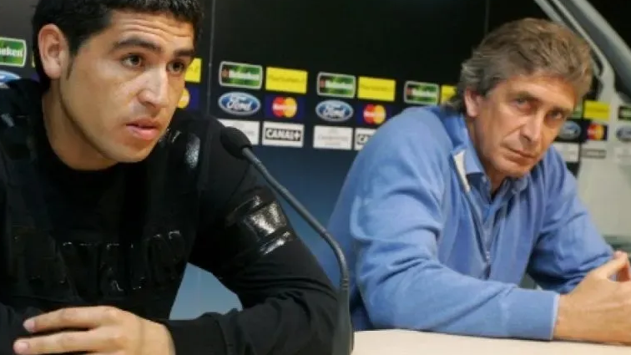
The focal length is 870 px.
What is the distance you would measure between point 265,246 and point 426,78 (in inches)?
69.2

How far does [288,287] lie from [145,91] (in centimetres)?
34

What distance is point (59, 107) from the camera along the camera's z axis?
124cm

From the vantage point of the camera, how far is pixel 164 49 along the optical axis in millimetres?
1159

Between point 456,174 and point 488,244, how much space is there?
0.57 feet

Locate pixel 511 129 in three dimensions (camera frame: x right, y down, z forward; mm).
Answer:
(382, -95, 1718)

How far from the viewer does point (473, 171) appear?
5.60 ft

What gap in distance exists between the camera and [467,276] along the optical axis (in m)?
1.60

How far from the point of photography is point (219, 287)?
2539 mm

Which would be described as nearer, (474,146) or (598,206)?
(474,146)

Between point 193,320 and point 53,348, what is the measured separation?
0.19m

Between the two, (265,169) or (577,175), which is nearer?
(265,169)

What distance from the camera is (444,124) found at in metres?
1.80

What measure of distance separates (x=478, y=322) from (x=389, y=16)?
1595mm

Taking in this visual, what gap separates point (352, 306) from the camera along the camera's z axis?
1.67m

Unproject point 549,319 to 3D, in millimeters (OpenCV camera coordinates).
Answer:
(370, 225, 1400)

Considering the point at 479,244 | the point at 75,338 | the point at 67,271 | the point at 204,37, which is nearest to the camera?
the point at 75,338

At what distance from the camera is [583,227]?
6.22 ft

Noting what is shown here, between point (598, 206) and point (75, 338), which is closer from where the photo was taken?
point (75, 338)

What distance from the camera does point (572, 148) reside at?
336 cm

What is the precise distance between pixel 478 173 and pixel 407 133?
17 centimetres

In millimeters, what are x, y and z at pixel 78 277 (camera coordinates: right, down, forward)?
(-335, 142, 1228)

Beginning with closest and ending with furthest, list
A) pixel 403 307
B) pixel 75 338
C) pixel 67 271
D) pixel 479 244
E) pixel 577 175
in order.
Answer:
pixel 75 338 < pixel 67 271 < pixel 403 307 < pixel 479 244 < pixel 577 175
